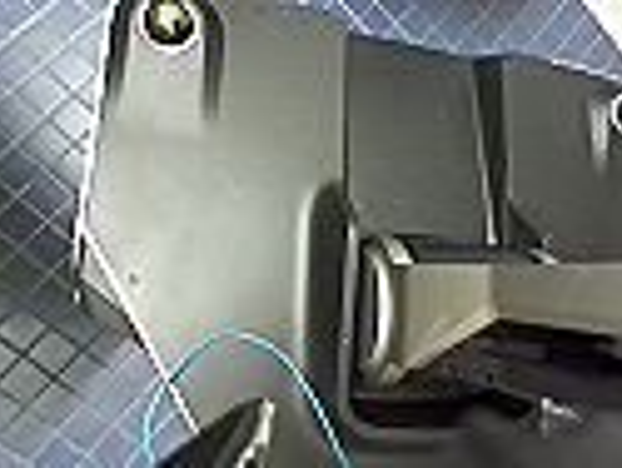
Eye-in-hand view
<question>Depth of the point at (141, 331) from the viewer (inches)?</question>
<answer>14.0</answer>
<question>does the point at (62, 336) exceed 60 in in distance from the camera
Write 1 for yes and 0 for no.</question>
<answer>0</answer>
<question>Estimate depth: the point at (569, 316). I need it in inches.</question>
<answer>7.8</answer>
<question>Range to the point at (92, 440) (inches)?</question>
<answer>24.5</answer>
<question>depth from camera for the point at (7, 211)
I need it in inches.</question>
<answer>24.3</answer>
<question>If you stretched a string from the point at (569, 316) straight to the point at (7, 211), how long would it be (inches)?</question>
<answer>26.7</answer>
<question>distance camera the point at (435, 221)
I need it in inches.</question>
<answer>18.4</answer>
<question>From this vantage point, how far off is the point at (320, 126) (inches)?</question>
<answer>16.8</answer>
